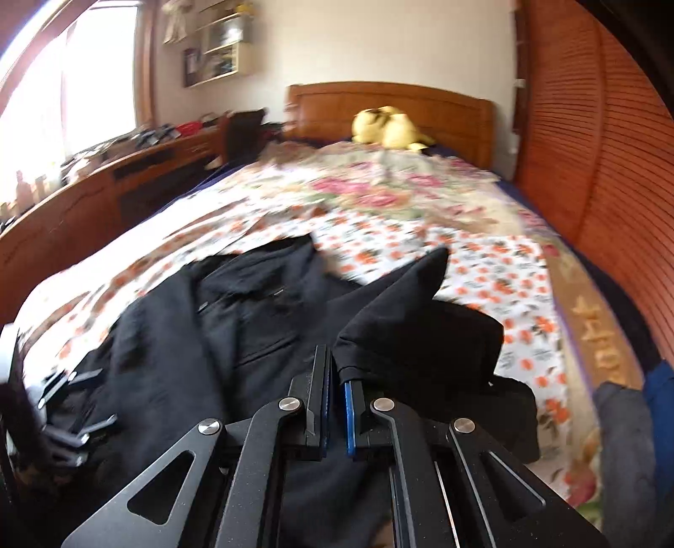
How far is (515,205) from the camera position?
25.98 inches

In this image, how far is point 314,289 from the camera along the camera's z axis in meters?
0.40

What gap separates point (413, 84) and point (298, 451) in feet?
6.41

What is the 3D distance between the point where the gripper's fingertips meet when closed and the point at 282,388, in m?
0.17

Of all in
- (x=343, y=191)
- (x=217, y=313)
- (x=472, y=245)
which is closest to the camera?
(x=217, y=313)

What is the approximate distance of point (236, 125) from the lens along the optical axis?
1092mm

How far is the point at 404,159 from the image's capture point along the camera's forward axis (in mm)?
1203

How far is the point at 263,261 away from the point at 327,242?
155 mm

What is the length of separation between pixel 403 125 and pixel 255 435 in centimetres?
156.0

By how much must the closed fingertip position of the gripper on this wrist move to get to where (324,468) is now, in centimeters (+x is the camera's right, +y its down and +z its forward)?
(-1.1, 12.2, 5.7)

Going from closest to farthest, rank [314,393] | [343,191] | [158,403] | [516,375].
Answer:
[314,393] < [158,403] < [516,375] < [343,191]

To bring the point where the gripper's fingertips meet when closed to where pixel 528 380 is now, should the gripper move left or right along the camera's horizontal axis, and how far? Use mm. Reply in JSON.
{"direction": "right", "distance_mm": 256}

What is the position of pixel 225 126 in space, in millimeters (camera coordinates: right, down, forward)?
(-543, -789, 1013)

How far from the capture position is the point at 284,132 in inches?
63.38

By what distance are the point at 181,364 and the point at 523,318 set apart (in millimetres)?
519

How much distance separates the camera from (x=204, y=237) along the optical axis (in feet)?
1.84

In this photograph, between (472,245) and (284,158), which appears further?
(284,158)

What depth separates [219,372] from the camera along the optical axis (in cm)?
28.0

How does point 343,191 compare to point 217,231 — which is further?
point 343,191

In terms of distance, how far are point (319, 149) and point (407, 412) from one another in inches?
60.95

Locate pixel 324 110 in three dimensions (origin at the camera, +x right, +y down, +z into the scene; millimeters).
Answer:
(-78, -1209, 1481)

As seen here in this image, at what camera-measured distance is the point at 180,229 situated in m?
0.60

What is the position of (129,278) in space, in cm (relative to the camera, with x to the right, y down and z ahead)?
(-44.8, -2.0, 43.1)

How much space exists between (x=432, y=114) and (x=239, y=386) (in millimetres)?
1790

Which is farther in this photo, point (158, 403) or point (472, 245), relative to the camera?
point (472, 245)

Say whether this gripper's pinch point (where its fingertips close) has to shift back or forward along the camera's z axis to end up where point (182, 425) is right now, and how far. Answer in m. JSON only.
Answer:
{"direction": "forward", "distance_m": 0.085}

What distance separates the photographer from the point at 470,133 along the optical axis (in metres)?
1.32
